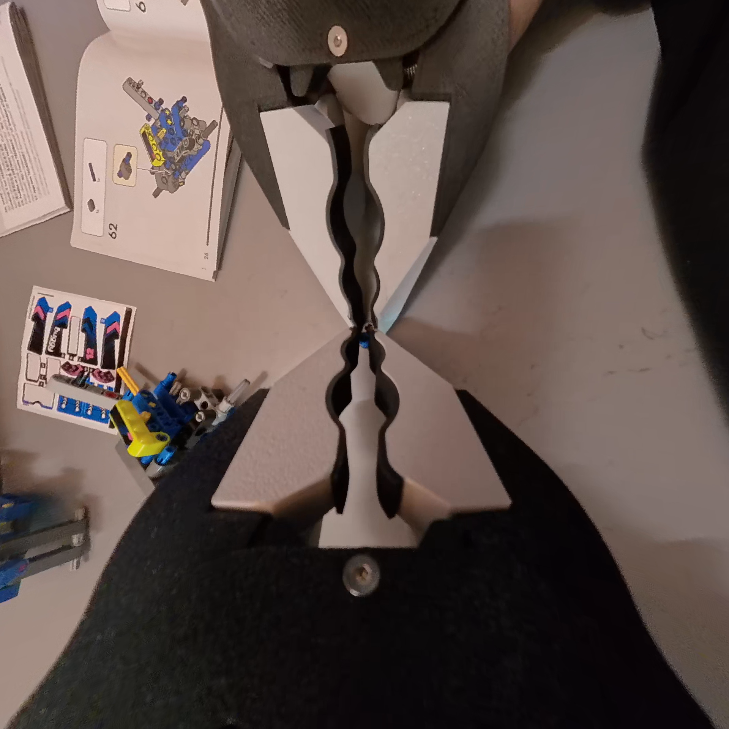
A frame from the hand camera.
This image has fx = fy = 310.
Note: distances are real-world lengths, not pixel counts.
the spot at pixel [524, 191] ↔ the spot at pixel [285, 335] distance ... 15.3 cm.
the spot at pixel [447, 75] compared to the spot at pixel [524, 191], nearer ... The spot at pixel [447, 75].
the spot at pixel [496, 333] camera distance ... 16.6 cm.
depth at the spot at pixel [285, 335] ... 18.3 cm.
